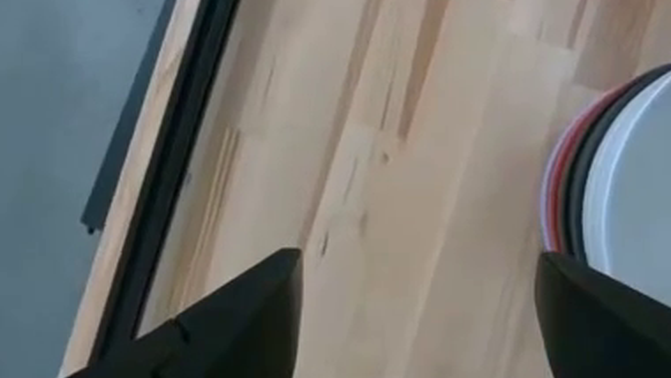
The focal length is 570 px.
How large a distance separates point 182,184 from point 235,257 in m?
0.06

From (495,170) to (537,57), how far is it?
3.27 inches

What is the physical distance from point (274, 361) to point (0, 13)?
159.8 centimetres

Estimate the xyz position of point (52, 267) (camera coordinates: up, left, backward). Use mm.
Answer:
(-183, 657, -1382)

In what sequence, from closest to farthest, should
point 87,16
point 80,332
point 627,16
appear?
point 627,16 < point 80,332 < point 87,16

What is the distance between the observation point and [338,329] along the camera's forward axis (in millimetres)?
394

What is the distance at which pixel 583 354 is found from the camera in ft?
0.28

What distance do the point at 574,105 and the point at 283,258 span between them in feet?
1.09

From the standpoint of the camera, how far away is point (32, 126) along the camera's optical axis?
139.2 cm

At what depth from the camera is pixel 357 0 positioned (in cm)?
39.7

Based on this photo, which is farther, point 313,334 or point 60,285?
point 60,285

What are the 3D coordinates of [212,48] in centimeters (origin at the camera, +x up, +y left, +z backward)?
(9.6, 8.3, -39.7)

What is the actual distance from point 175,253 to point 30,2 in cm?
125.9

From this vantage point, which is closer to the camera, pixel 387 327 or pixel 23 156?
pixel 387 327

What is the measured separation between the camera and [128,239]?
400mm

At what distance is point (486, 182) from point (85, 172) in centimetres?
120.4

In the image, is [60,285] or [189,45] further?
[60,285]

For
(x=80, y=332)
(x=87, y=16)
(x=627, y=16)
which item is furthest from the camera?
(x=87, y=16)

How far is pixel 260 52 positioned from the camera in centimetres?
40.4

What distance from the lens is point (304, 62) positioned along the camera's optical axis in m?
0.40

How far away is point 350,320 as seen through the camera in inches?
15.47

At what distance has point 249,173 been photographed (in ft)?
1.32

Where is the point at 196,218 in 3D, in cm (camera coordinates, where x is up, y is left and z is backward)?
(-2.0, 9.6, -40.7)
